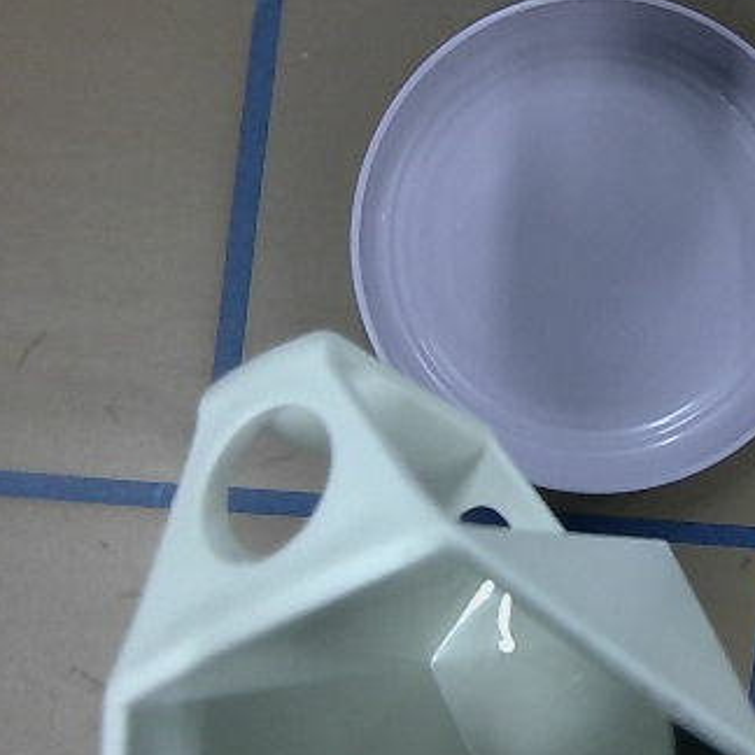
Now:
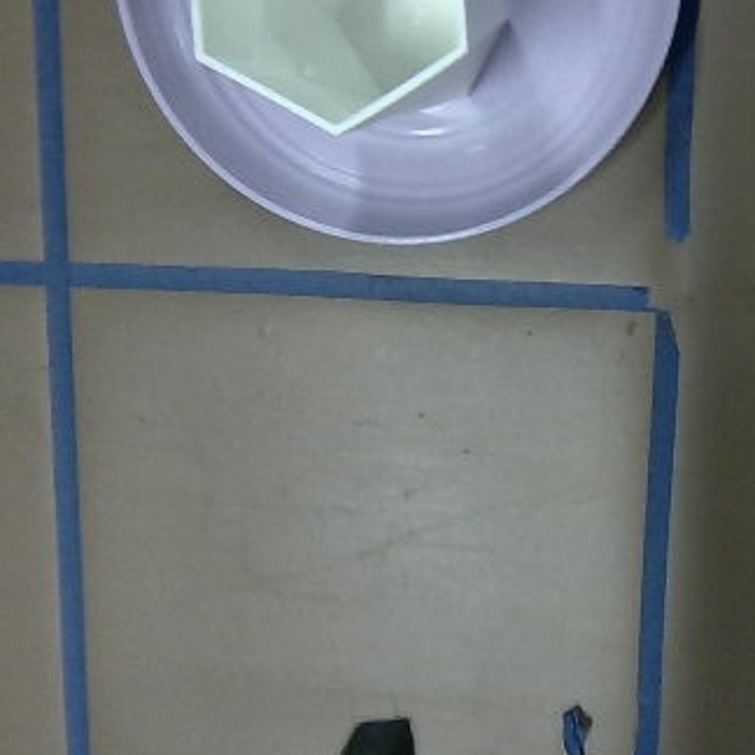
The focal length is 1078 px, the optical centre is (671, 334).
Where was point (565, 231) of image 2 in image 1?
[700, 479]
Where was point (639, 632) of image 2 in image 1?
out of view
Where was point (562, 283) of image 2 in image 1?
[693, 523]
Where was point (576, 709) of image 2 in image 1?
out of view
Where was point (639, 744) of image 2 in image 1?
out of view
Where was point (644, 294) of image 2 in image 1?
out of view
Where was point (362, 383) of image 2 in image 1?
hidden
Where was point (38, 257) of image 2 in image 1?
hidden
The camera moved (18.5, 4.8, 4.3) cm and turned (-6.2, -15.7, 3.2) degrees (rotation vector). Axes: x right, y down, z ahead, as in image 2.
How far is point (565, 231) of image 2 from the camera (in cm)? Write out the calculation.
Match in image 1: (700, 479)
Lens distortion: small
Corrected for the turn = (700, 479) rotated by (6.2, 15.7, -3.2) degrees = (1009, 354)
Shift in x = 1009 − 565 = 444 px
Pixels from centre = 1009 − 671 = 338 px
Depth = (focal length × move right − pixels from centre × move ahead) ÷ shift = (1078 × 18.5 − 338 × 4.3) ÷ 444 = (19943 − 1453.4) ÷ 444 = 18489.6 ÷ 444 = 41.6 cm
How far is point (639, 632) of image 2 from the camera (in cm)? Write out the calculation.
Match in image 1: out of view, so can't triangulate
Depth by eye ≈ 44.5 cm
